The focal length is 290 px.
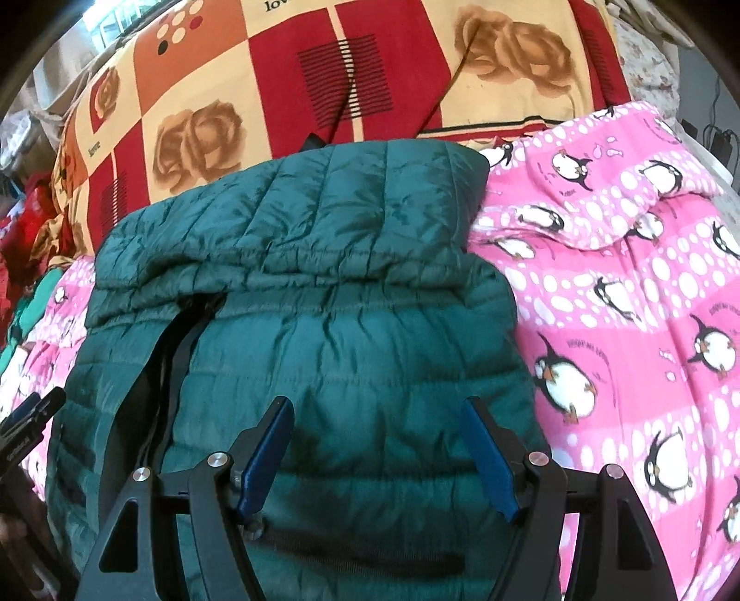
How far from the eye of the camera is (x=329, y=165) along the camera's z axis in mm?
216

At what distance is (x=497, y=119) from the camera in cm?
27.3

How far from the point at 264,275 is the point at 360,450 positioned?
0.130m

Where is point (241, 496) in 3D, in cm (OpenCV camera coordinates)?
(-3.5, 4.5, 6.1)

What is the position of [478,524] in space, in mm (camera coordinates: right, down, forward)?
(43, 80, 89)

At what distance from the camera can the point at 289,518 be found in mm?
102

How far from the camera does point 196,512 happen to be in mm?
48

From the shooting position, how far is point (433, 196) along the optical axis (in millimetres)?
177

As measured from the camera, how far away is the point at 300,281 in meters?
0.184

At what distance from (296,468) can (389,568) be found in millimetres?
61

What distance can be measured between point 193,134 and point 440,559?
0.552 meters

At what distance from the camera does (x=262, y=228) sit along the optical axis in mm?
175

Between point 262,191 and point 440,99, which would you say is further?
point 440,99

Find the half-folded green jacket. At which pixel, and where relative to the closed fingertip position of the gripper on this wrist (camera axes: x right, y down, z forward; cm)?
(324,333), offset (-2.9, -3.3, 3.2)

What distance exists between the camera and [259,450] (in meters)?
0.078

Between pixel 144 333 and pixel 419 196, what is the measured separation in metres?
0.250

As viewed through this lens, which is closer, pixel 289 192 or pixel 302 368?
pixel 302 368

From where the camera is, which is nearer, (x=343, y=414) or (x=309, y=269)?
(x=343, y=414)
